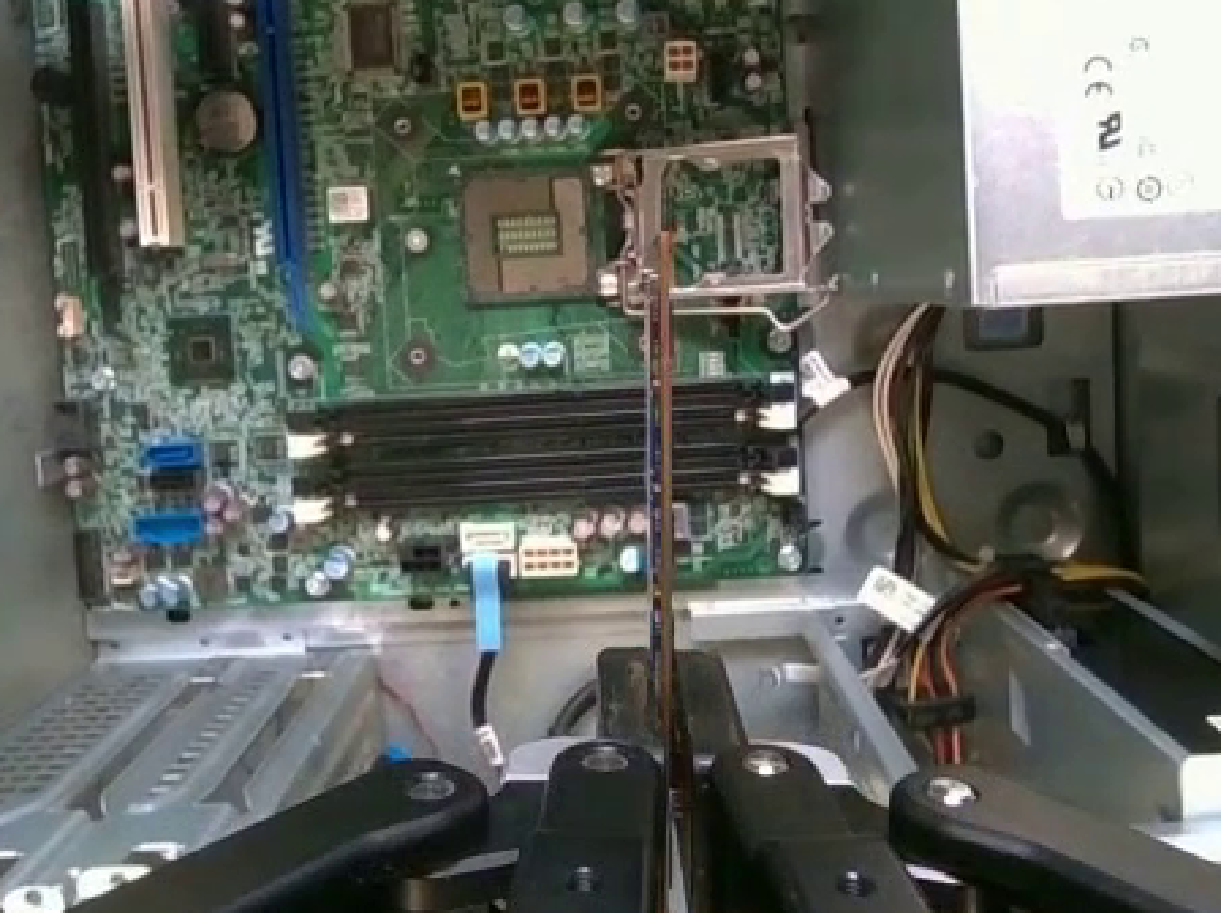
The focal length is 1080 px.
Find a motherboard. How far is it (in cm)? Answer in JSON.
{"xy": [376, 148], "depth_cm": 34.9}
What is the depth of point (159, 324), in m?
0.354
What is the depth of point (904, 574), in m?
0.350
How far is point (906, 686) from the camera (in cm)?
33.3
